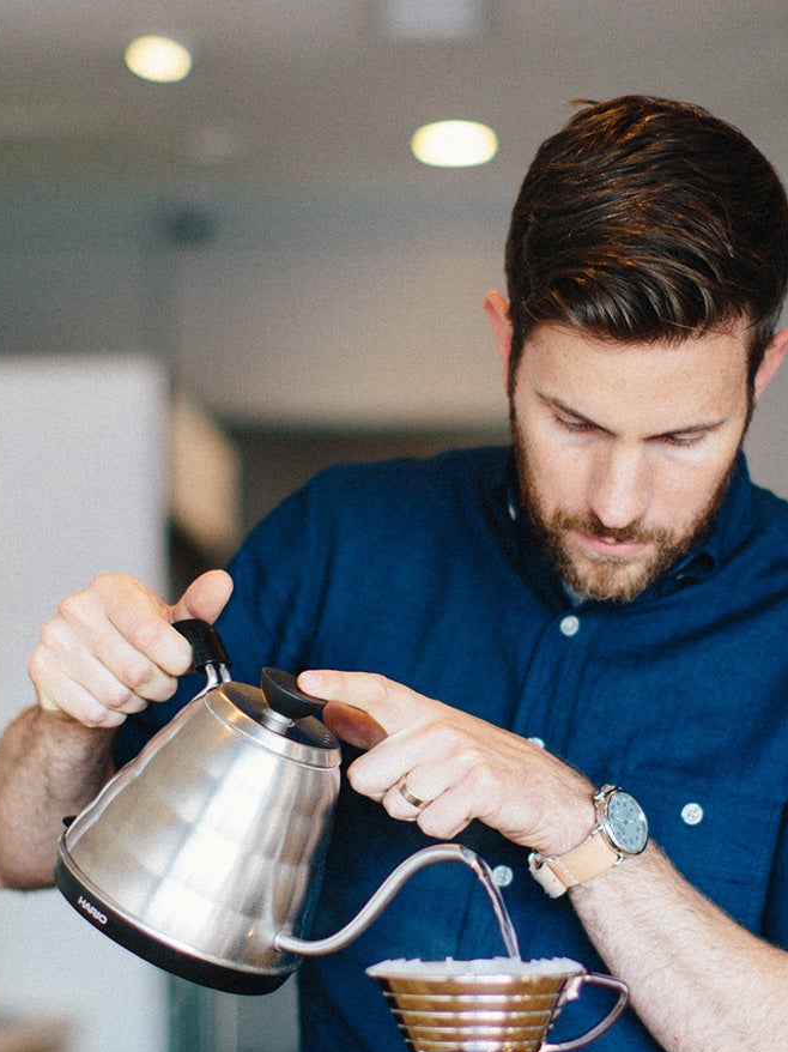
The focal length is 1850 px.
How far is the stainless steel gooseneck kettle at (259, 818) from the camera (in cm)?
104.4
